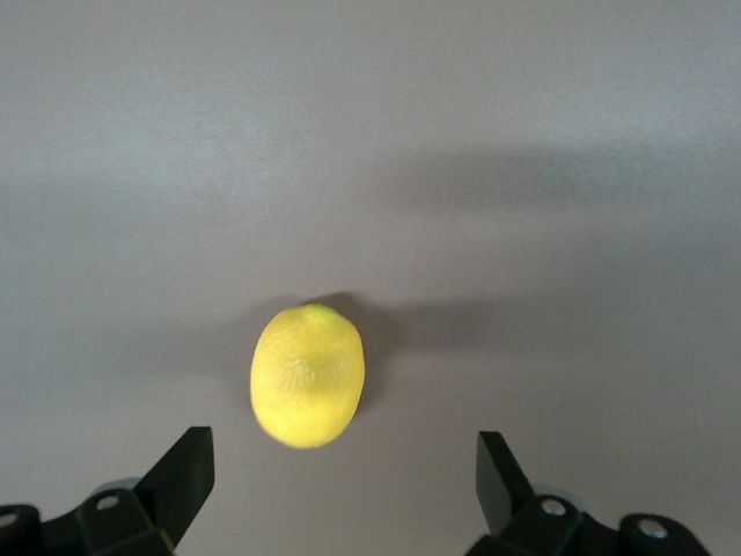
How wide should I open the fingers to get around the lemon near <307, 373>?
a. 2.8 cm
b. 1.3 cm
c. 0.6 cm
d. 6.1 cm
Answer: d
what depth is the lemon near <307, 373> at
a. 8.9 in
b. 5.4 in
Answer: a
